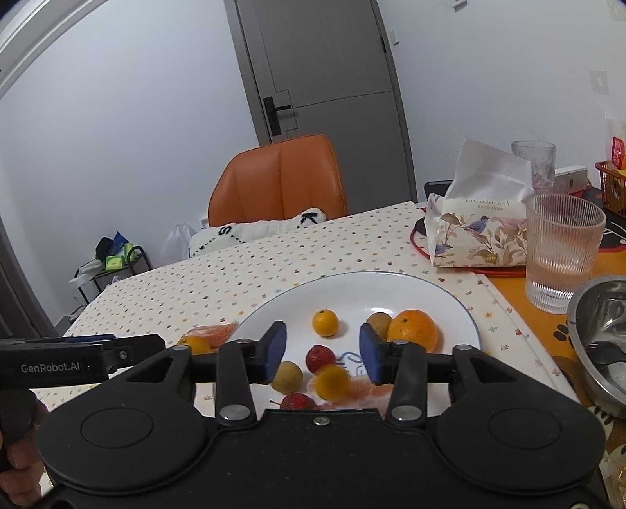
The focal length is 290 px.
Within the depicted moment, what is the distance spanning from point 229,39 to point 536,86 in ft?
5.236

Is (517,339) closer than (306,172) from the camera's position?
Yes

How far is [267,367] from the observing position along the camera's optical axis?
9.4 cm

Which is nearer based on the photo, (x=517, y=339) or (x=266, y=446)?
(x=266, y=446)

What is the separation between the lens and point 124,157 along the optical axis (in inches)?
59.27

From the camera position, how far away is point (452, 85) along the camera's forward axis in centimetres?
97.5

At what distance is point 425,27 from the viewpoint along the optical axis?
93.5 centimetres

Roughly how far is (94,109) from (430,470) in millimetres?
2262

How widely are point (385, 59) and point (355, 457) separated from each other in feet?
6.216

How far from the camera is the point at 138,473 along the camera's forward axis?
0.106 feet

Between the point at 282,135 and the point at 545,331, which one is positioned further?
the point at 282,135

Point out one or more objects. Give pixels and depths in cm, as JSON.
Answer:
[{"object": "plate", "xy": [462, 313], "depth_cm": 20.9}]

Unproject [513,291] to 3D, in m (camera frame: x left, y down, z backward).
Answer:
(-0.206, 0.036, -0.264)

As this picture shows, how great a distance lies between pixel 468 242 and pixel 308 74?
5.175 feet

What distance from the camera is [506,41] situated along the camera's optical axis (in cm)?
55.6

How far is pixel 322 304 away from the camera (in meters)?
0.292

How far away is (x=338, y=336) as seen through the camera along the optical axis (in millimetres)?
268

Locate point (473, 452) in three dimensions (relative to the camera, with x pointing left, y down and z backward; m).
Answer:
(-0.028, 0.036, -0.040)
